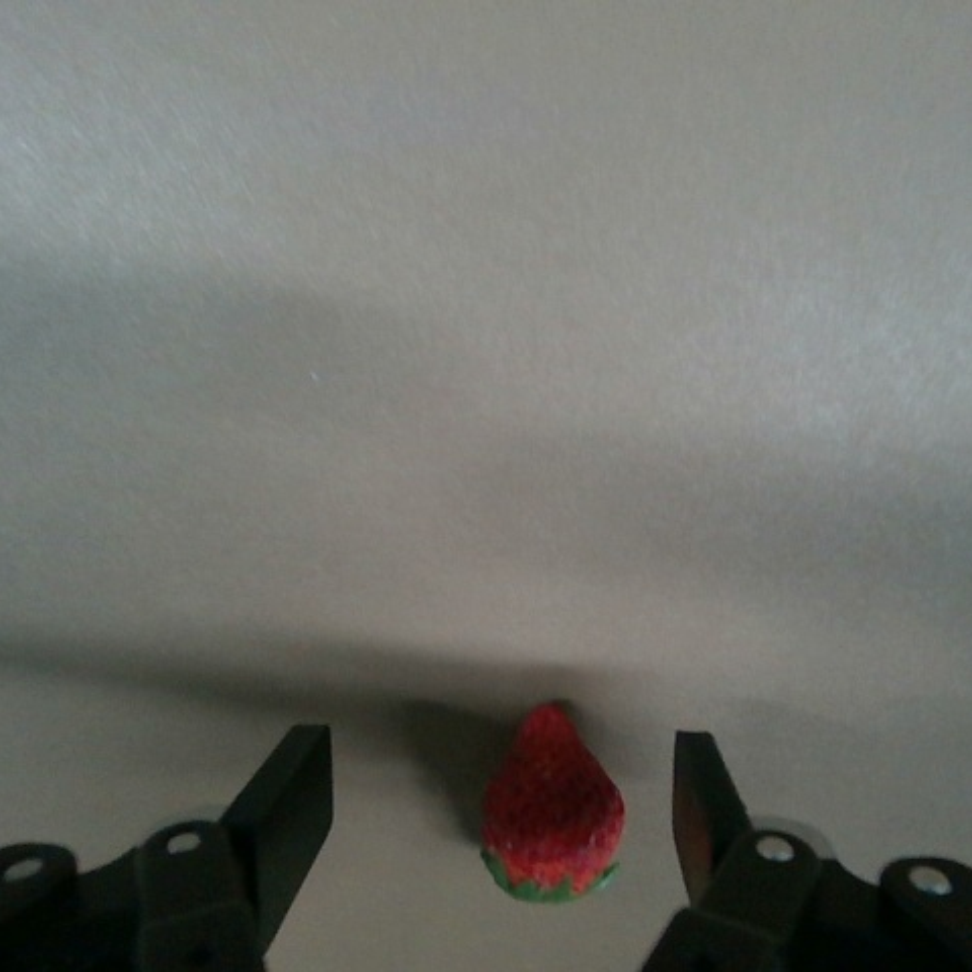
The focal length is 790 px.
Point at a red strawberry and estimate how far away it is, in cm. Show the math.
Pixel: (551, 804)
Edges: (552, 703), (552, 900)
Span in the image = 900 − 703 = 197 px
True span ≈ 3.9 cm
Distance from the camera = focal length × true span / span in the image = 790 × 3.9 / 197 = 15.6 cm
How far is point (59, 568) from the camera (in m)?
0.16
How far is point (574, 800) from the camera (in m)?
0.16
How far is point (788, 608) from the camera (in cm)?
17.8
